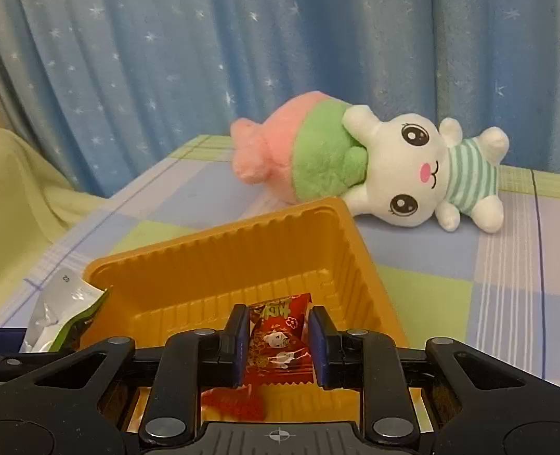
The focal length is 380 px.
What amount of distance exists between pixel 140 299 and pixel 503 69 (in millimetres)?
599

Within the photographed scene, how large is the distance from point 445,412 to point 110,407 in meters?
0.068

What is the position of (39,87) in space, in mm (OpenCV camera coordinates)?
(-802, -463, 1058)

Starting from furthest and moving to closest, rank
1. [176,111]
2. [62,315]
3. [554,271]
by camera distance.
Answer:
[176,111] > [554,271] > [62,315]

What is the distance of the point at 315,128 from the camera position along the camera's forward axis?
420 millimetres

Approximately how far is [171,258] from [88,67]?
0.877m

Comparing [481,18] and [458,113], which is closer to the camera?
[481,18]

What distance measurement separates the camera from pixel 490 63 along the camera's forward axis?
49.0 cm

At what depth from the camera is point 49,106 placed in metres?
1.105

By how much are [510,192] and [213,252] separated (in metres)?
0.370

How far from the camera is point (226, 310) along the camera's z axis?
14.70 inches

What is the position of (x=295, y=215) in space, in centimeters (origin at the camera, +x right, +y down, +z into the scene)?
(1.5, -1.1, 36.4)

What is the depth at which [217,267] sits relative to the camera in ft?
1.245

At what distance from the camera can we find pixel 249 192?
21.84 inches

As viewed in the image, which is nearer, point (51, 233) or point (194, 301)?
point (194, 301)

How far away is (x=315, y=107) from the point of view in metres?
0.437

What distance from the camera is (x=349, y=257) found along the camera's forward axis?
0.314m

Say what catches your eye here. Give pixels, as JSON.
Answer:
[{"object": "red candy wrapper", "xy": [280, 346]}]
